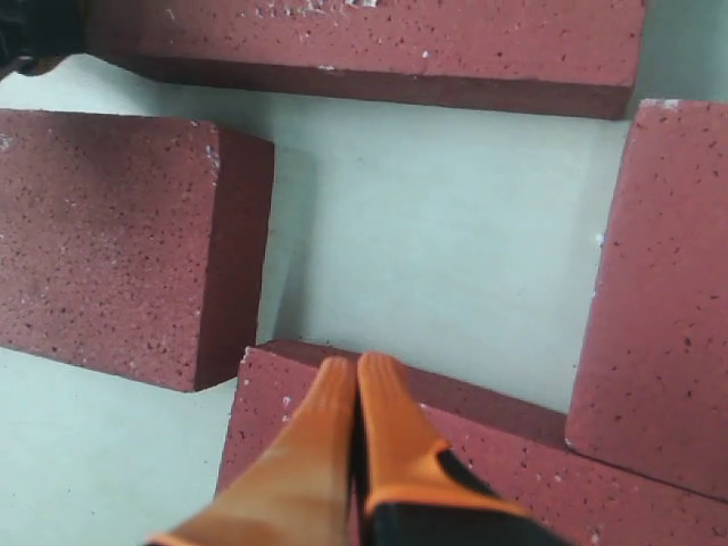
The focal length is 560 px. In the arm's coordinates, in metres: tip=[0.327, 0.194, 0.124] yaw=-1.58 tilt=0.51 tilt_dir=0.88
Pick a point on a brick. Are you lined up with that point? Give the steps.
Brick: at (134, 216)
Going straight down, the gripper lands at: (479, 310)
Gap right in the picture ≈ -0.146 m
Gap up in the picture ≈ 0.039 m
Picture right, in the arm's axes = (cos(yaw), sin(yaw)) = (cos(-1.58), sin(-1.58)) = (-0.009, -1.000)
Picture up, in the arm's axes = (-sin(yaw), cos(yaw)) = (1.000, -0.009)
Move = gap right · picture right + gap up · picture up = -0.146 · (-0.009, -1.000) + 0.039 · (1.000, -0.009) = (0.040, 0.146) m
Goal = tip + move = (0.327, 0.194) + (0.040, 0.146) = (0.367, 0.340) m
Length of the move = √(0.040² + 0.146²) = 0.151 m
Lined up (within 0.02 m)? 0.151 ≥ 0.02, so no
